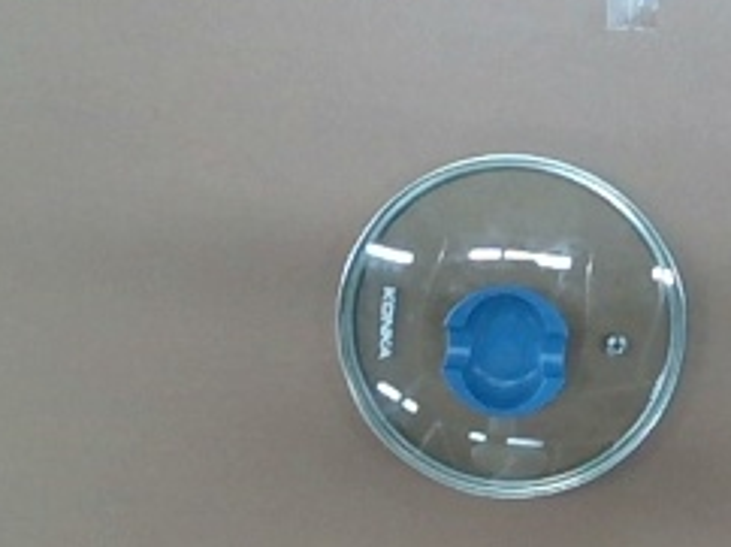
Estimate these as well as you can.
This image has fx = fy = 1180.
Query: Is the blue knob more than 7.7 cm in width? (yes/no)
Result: no
